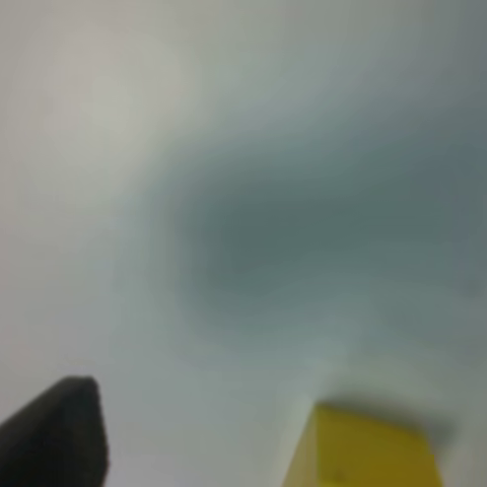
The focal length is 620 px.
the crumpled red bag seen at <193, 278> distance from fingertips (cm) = crumpled red bag not visible
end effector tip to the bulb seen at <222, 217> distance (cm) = no bulb visible
